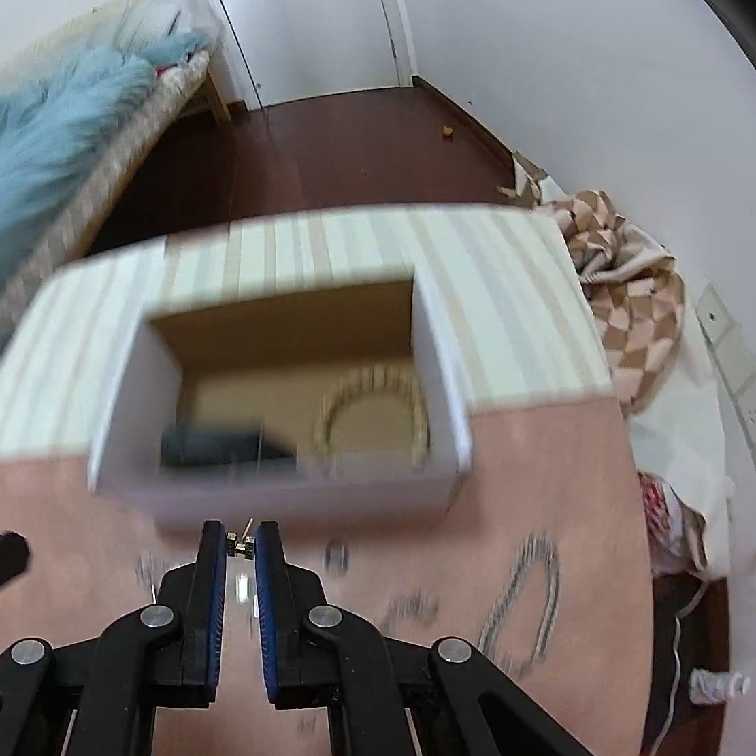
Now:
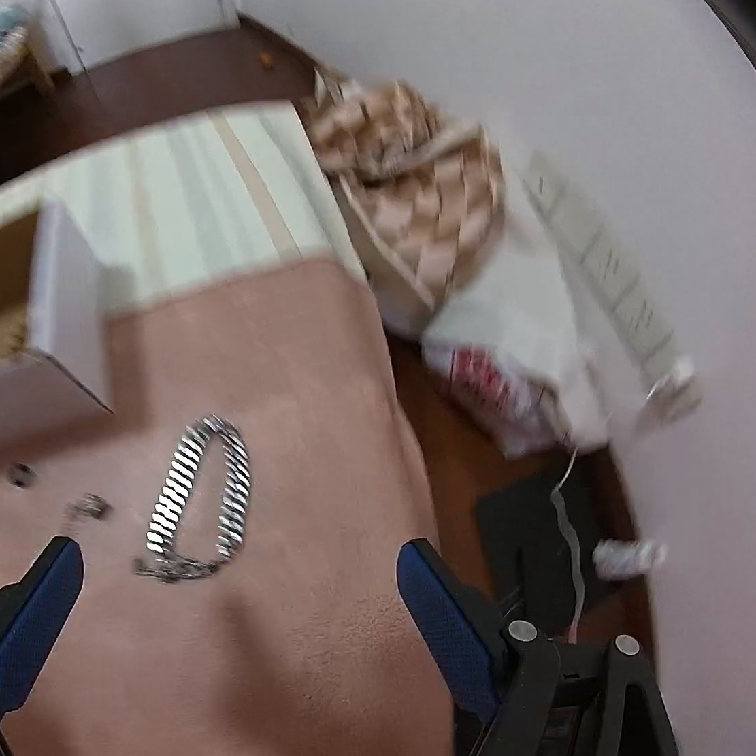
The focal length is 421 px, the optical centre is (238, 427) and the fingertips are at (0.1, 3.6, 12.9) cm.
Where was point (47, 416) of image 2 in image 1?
[383, 507]
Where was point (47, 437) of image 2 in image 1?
[368, 523]
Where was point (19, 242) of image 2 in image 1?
[352, 304]
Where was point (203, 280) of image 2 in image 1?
[524, 396]
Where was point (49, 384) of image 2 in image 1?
[434, 486]
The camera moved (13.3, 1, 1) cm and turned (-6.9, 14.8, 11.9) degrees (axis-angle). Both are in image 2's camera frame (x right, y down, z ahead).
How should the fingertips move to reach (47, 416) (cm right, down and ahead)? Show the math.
Match in image 1: (383, 507)
Lens distortion: too large to triangulate
Depth by eye ≈ 21.2 cm
Right of the camera ≈ -10.4 cm
Down from the camera ≈ -0.6 cm
From the fingertips = (right, down, depth) - fingertips = (-10.4, -0.6, 21.2) - (0.1, 3.6, 12.9) = (-10.5, -4.2, 8.3) cm
Between the fingers? no
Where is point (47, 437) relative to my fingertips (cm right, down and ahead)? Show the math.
Match in image 1: (368, 523)
Lens distortion: too large to triangulate
Depth by eye ≈ 22.8 cm
Right of the camera ≈ -11.2 cm
Down from the camera ≈ 0.6 cm
From the fingertips = (right, down, depth) - fingertips = (-11.2, 0.6, 22.8) - (0.1, 3.6, 12.9) = (-11.3, -3.0, 9.9) cm
Between the fingers? no
